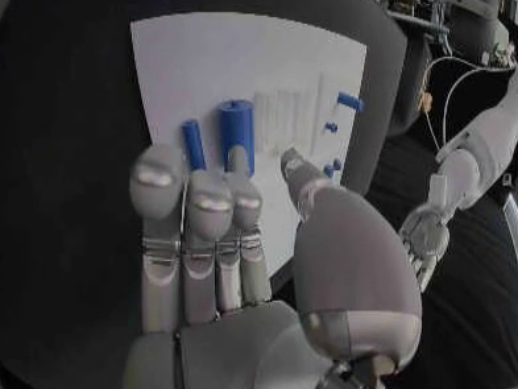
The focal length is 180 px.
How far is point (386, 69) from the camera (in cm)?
38.1
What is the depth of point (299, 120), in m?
0.233
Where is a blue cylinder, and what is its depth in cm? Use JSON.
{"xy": [236, 116], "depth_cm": 14.1}
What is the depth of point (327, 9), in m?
0.179
